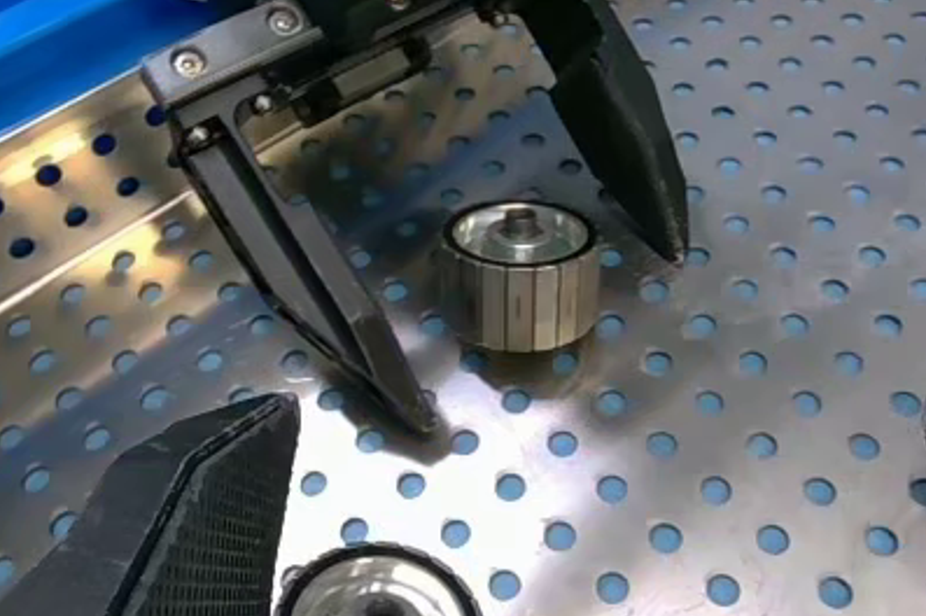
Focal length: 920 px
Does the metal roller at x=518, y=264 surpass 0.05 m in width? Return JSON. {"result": false}
